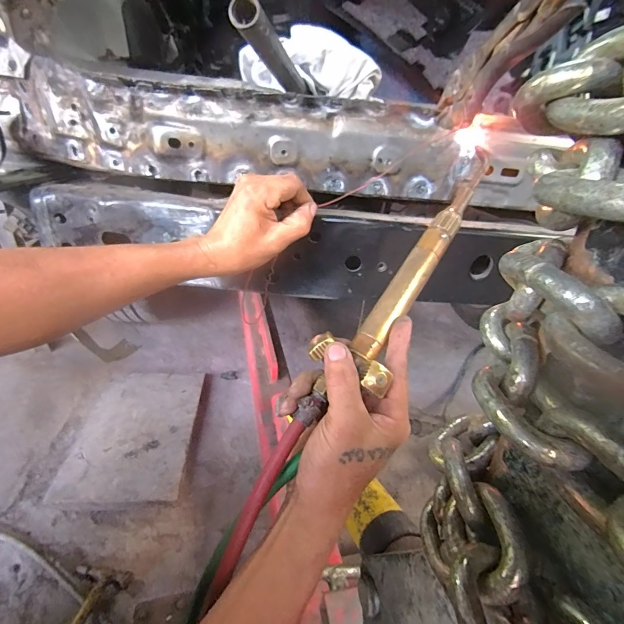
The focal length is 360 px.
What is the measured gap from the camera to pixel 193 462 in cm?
94.0

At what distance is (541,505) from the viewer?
149 mm

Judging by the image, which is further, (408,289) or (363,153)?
(363,153)

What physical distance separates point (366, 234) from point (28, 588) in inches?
35.08

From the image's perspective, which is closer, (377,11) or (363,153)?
(363,153)

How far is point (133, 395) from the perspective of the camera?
3.509 ft

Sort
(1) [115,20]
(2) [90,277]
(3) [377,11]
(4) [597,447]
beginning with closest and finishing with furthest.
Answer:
(4) [597,447] → (2) [90,277] → (1) [115,20] → (3) [377,11]

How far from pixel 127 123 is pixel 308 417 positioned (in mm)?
397

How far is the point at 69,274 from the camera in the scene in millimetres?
312

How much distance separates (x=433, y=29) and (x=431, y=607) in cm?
189.6

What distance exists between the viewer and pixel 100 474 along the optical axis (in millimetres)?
849

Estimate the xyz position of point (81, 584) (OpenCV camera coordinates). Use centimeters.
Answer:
(-43.9, 51.9, 69.2)

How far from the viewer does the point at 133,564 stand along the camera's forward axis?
728 millimetres

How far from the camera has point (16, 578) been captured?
27.30 inches

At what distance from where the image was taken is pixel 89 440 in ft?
3.050

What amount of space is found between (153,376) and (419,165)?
101.2 centimetres

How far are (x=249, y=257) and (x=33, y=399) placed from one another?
1.034m

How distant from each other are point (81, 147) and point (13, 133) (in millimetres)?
112

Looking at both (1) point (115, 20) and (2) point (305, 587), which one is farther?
(1) point (115, 20)

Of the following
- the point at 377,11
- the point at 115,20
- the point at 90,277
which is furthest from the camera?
the point at 377,11

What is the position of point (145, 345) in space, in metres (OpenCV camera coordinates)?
(-0.620, 0.124, 1.358)

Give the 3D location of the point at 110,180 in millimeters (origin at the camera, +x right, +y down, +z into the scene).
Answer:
(-276, -180, 499)

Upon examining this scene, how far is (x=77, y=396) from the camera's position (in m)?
1.072
